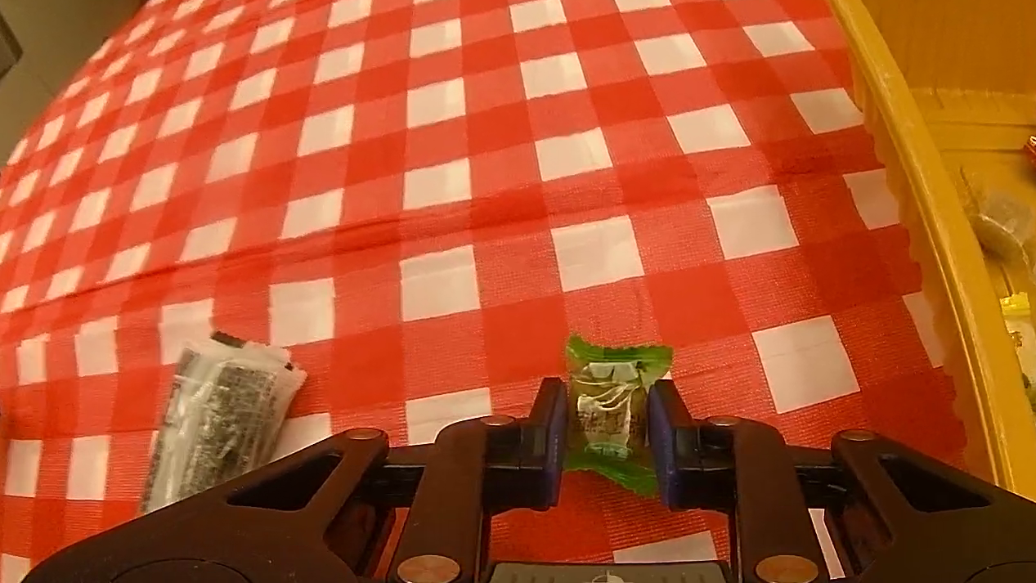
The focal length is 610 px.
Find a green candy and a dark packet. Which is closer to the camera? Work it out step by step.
Green candy: at (612, 402), depth ≈ 12.8 cm
Dark packet: at (216, 409), depth ≈ 16.2 cm
Comparison: 12.8 < 16.2
Closer to the camera: green candy
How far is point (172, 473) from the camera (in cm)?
14.8
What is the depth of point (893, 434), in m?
0.163
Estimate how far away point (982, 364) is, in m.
0.108
